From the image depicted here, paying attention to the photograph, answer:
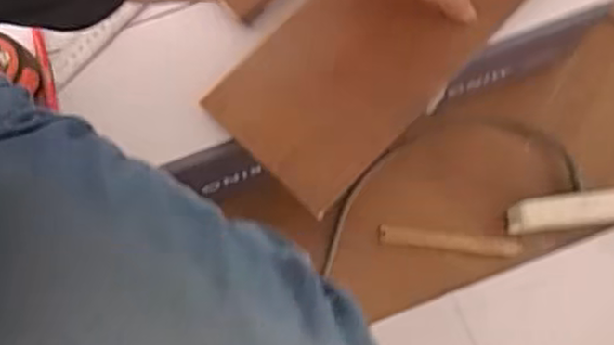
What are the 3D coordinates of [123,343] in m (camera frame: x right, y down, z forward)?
(-0.081, 0.075, 0.306)

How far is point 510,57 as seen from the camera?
29.34 inches

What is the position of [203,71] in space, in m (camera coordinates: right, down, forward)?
(-0.097, -0.095, 0.656)

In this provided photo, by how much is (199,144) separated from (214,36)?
104 mm

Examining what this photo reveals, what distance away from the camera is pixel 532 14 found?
0.704m

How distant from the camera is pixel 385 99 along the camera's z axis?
0.624 metres

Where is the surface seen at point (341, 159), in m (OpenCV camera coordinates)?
(0.031, -0.012, 0.625)

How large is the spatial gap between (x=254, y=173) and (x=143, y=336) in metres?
0.424

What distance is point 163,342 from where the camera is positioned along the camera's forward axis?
30.3 cm

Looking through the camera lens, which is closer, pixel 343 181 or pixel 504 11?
pixel 343 181

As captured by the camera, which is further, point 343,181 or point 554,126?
point 554,126

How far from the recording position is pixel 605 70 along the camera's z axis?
32.84 inches

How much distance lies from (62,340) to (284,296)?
103 mm

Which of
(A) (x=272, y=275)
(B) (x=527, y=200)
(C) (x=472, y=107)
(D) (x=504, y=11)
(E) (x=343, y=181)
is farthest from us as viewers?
(C) (x=472, y=107)

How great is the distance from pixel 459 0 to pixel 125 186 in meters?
0.386

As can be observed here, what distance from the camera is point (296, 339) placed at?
31.5 cm

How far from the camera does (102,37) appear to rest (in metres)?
0.678

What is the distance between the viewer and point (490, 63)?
0.739 meters

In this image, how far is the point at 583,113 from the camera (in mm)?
837

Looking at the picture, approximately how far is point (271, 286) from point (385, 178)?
1.525 ft

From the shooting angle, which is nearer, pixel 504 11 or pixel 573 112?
pixel 504 11

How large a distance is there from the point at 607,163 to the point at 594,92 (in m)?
0.086

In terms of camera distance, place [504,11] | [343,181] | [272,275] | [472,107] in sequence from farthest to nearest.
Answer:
[472,107], [504,11], [343,181], [272,275]
